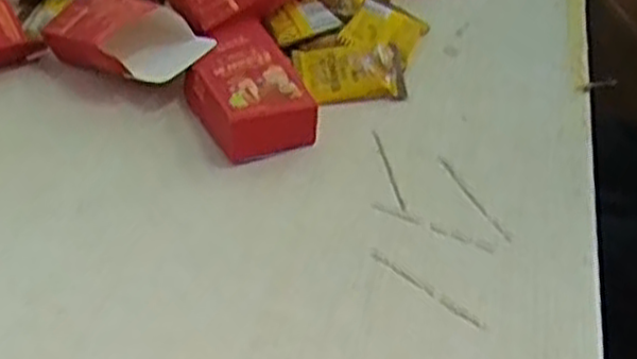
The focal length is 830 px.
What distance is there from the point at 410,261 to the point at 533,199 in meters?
0.11

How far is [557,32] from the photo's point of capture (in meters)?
0.73

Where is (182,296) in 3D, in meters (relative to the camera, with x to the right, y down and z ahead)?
(-0.083, 0.072, 0.506)

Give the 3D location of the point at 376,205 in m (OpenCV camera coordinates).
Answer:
(0.041, 0.018, 0.584)

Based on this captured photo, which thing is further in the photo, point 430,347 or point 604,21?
point 604,21

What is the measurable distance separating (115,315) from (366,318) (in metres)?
0.15

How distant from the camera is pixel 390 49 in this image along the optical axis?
2.360 ft

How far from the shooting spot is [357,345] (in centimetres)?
47.7

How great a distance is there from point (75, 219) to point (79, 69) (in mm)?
207

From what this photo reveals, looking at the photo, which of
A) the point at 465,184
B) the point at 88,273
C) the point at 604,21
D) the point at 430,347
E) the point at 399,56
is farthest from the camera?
the point at 604,21

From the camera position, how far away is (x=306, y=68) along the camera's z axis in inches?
27.88

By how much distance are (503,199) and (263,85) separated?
199 millimetres

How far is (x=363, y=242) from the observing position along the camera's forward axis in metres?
0.55

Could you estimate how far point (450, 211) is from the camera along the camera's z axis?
0.57 meters

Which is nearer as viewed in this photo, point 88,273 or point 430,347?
point 430,347

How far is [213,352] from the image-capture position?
18.51 inches

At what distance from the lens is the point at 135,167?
2.030 ft

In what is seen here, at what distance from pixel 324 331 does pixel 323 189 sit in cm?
13.7

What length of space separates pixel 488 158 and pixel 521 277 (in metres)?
0.12

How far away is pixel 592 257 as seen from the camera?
20.71 inches

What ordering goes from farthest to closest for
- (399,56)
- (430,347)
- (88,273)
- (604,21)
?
(604,21) → (399,56) → (88,273) → (430,347)

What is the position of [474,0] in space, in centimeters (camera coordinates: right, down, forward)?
(14.9, -17.1, 79.6)

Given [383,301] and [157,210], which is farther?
[157,210]
